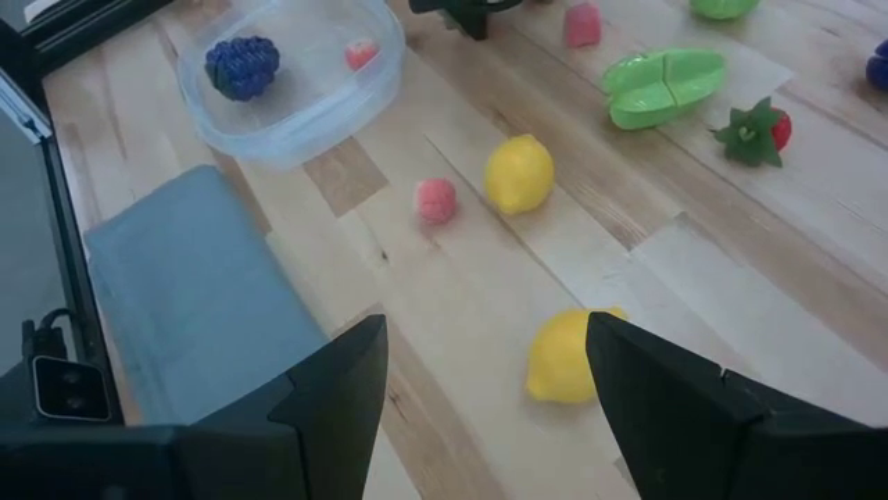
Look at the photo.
In the camera image, which way does the gripper travel when it goes straight from the green pod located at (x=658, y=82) over to the yellow lemon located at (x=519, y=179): left or right?
left
To keep a tool well away from the green pod, on which side of the yellow lemon should it wait, left or right in the image?
left
Moving sideways, through which edge could the dark blue berry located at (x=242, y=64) leave the frame only after the longer trip: right or left?
right
Would the dark blue berry get closer to the centre if the camera's view shifted left?
yes
